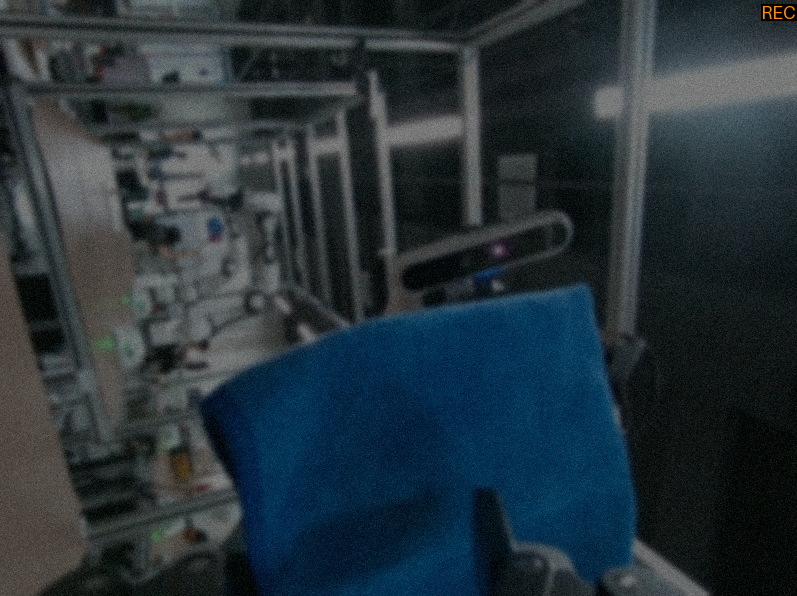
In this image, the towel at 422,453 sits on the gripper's right.
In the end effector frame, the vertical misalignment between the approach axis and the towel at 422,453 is 1.2 inches up.
